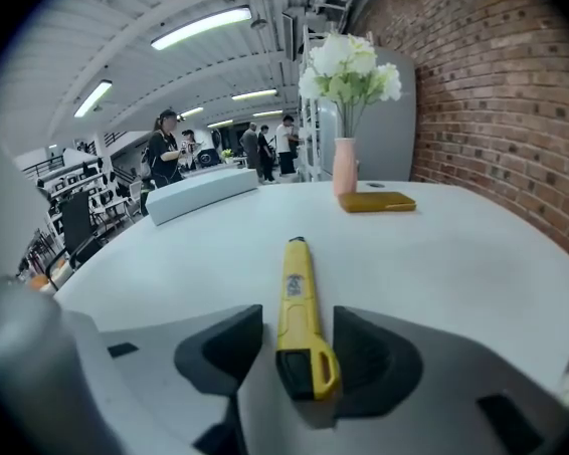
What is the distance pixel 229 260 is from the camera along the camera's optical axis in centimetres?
18.4

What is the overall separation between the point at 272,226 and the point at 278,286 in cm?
12.6

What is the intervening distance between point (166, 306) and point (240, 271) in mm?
89

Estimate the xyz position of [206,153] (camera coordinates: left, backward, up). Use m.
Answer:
(1.009, -1.757, 0.950)

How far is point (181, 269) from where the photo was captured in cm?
17.7

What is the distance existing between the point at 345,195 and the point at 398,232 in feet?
0.476

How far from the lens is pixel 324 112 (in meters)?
0.900

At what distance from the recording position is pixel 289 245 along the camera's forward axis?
172 millimetres

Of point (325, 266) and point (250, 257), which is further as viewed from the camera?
point (250, 257)

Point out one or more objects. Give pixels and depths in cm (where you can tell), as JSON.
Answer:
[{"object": "small label", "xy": [293, 285], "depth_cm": 11.0}, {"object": "tabletop", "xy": [457, 263]}]

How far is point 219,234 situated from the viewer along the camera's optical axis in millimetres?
248

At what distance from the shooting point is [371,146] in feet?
2.460

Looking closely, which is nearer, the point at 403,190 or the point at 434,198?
the point at 434,198

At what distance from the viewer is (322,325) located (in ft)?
0.329

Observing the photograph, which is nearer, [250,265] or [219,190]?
[250,265]

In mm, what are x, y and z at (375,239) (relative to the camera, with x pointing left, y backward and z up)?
(-123, -184, -16)

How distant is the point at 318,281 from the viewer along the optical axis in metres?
0.139

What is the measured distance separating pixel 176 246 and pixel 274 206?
207mm
